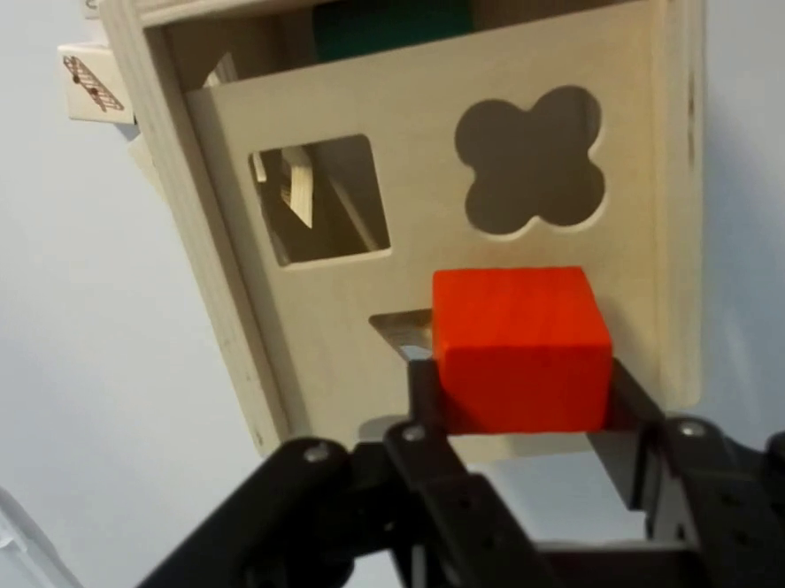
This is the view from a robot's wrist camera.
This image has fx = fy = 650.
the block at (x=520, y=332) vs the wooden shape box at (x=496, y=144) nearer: the block
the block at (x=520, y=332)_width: 4.2 centimeters
